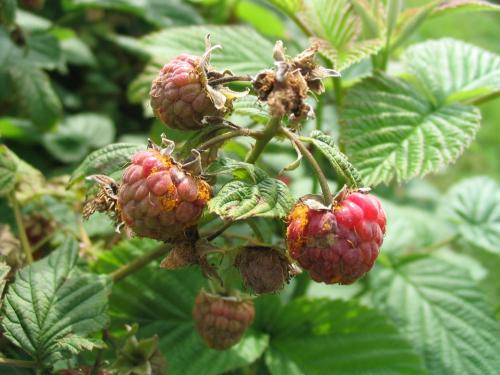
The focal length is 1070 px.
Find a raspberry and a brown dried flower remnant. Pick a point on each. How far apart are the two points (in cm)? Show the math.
Raspberry: at (337, 237), depth: about 18.7 cm
Brown dried flower remnant: at (291, 83), depth: about 18.6 cm
Offset across the image: about 2.8 cm
Depth offset = 18.7 - 18.6 = 0.1 cm
Distance = sqrt(offset across the image^2 + depth offset^2) = sqrt(2.8^2 + 0.1^2) = 2.8 cm
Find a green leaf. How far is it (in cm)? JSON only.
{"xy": [402, 130], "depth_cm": 24.9}
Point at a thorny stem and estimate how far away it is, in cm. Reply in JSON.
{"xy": [313, 164], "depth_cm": 19.4}
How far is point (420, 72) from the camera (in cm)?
27.3
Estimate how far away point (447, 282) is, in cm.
29.0
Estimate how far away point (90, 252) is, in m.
0.261
